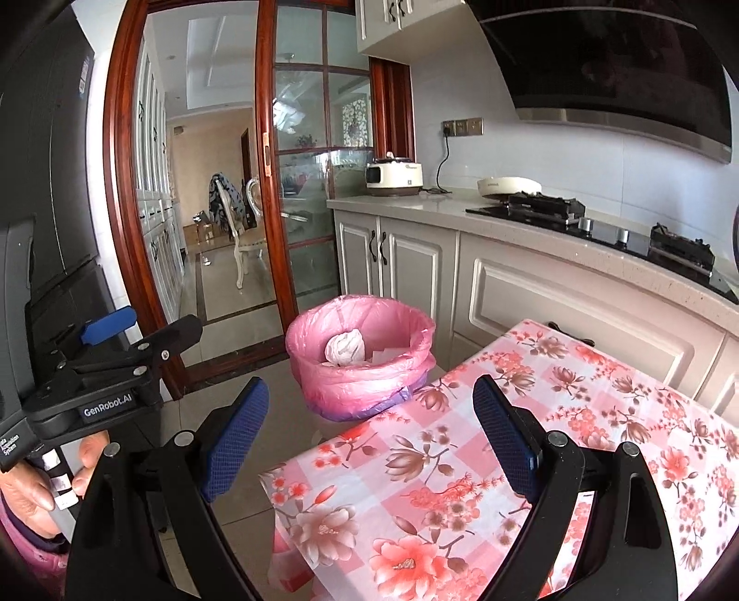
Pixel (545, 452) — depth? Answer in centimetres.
7.0 centimetres.
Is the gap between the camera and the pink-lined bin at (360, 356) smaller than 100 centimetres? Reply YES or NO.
YES.
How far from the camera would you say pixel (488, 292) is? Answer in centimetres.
71.7 centimetres.
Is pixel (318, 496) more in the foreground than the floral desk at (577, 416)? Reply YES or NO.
YES.
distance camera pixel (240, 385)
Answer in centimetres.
131.2 centimetres.
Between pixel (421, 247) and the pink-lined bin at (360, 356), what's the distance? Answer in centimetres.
48.2 centimetres.
